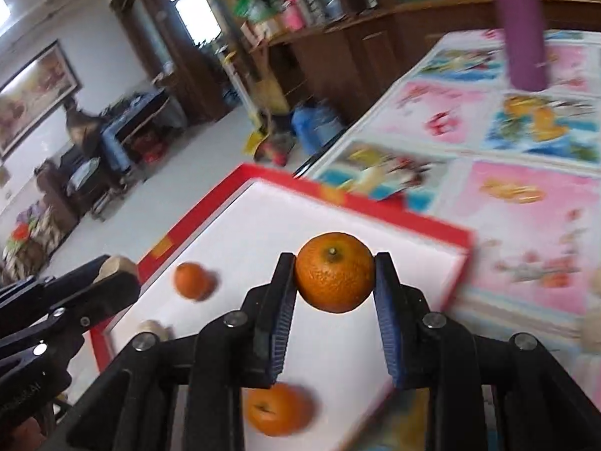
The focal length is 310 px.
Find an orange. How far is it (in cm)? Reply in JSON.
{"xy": [334, 267], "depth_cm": 10.4}
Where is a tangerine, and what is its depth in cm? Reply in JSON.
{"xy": [193, 280], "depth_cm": 22.8}
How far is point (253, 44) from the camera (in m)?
1.829
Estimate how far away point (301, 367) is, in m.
0.172
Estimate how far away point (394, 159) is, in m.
0.315
